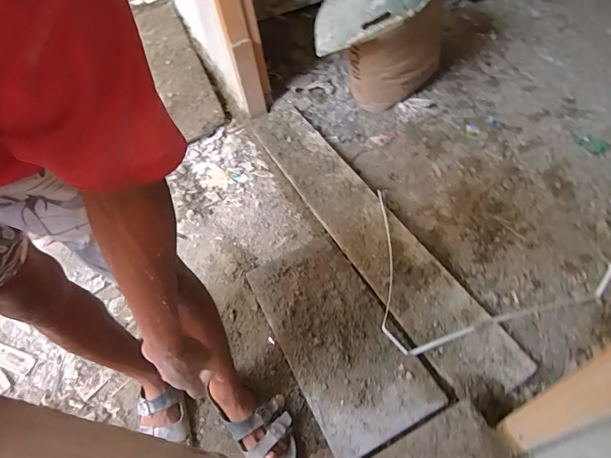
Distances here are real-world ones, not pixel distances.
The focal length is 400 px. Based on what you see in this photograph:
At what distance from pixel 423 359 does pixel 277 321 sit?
36.2 cm

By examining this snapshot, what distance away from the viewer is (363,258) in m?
1.069

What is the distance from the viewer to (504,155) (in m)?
1.312

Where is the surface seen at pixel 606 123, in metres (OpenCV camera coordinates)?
(1.050, -0.368, 1.378)

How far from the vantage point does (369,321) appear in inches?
37.75

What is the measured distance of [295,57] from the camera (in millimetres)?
1741

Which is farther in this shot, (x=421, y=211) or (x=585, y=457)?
(x=421, y=211)

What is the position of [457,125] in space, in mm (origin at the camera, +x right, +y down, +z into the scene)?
(548, -372, 1421)

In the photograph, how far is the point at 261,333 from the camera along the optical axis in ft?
3.265

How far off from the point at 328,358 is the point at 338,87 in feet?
3.569

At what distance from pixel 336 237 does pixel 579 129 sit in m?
0.948

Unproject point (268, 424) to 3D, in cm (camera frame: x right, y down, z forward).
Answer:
(-8.0, 41.6, 84.2)

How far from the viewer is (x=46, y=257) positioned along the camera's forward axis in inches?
25.27

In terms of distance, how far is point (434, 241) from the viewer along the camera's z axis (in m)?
1.115

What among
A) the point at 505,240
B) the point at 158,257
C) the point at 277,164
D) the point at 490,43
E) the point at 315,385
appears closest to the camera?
the point at 158,257

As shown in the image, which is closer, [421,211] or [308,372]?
[308,372]

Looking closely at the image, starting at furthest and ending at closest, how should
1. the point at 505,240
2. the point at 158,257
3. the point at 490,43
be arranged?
the point at 490,43
the point at 505,240
the point at 158,257

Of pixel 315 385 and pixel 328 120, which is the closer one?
pixel 315 385

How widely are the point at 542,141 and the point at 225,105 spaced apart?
3.849 feet

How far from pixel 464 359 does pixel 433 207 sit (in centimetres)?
46.8

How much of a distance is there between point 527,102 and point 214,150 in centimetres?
117.9

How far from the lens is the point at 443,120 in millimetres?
1444

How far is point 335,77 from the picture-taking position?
5.222 feet
